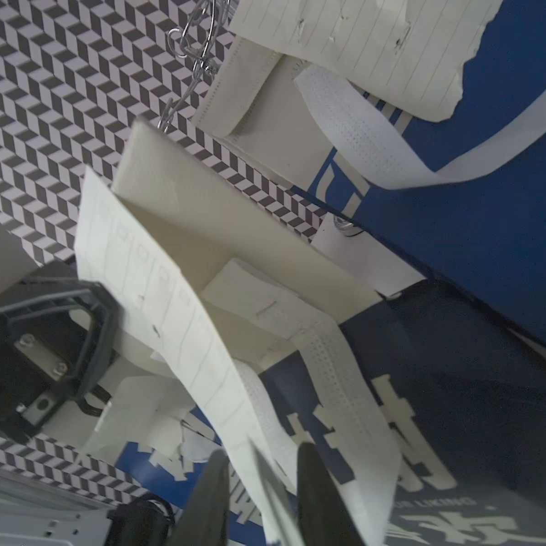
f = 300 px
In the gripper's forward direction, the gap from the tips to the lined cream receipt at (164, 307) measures 35 mm.
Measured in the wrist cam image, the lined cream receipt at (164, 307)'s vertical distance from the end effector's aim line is 29 mm up.
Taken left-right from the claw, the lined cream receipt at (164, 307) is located 33 mm to the left.
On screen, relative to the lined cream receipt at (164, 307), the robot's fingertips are lower.
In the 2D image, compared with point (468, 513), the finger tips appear higher.
